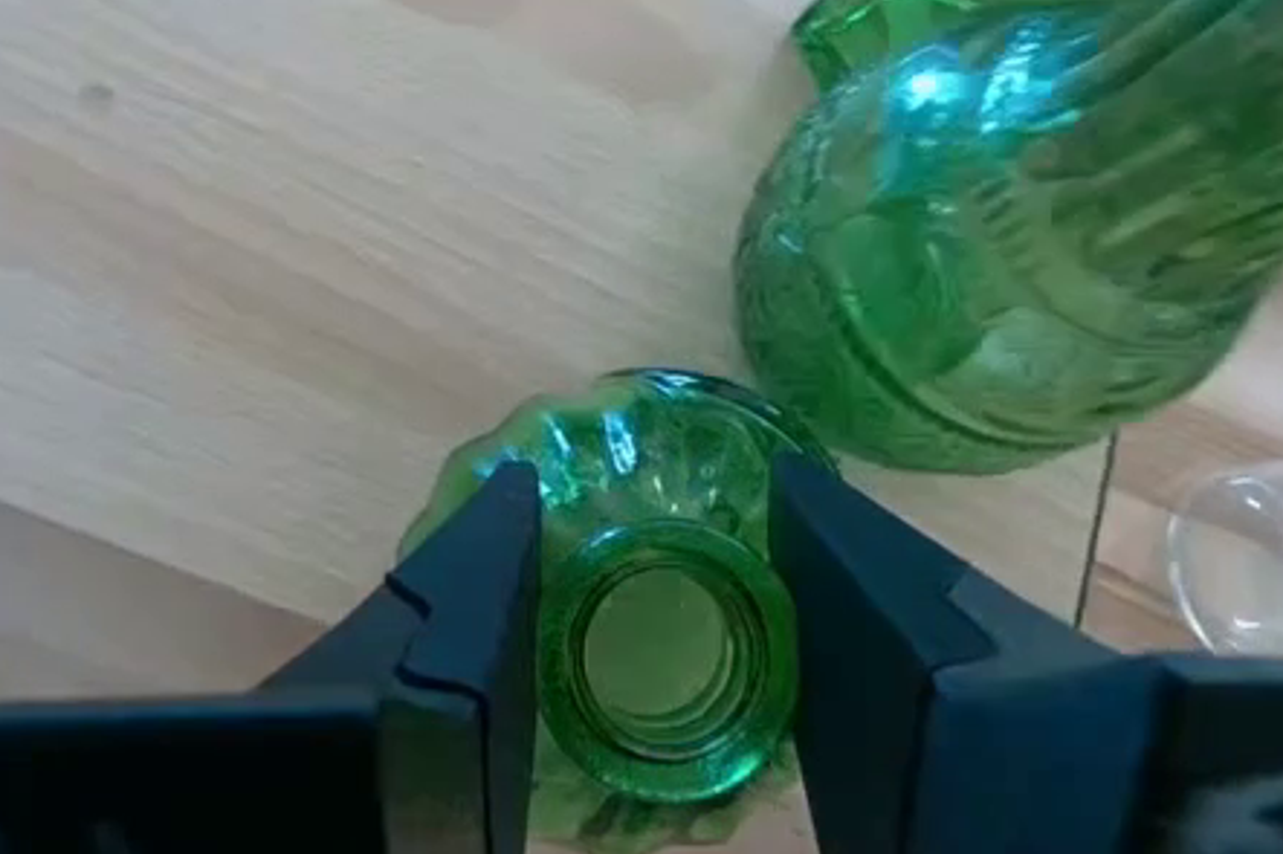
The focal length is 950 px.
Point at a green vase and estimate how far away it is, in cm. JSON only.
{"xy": [1046, 192], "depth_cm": 12.5}
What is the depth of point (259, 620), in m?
0.213
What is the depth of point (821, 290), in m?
0.154
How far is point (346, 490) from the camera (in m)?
0.180
